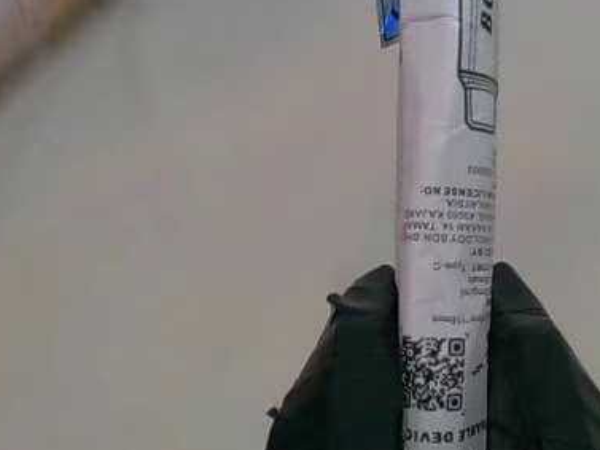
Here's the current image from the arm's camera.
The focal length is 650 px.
The camera is separated from the point at (444, 21) by 8 centimeters.
Taking depth into account, the point at (444, 21) and the point at (441, 417) are 5 centimeters apart.
The camera is separated from the QR code at (433, 374) by 7 centimeters.
The point at (483, 384) and the point at (78, 24) are 63 centimeters apart.
In camera coordinates, the point at (78, 24) has a depth of 62 centimeters.
The distance from the camera to the point at (562, 396) is 7 centimeters.
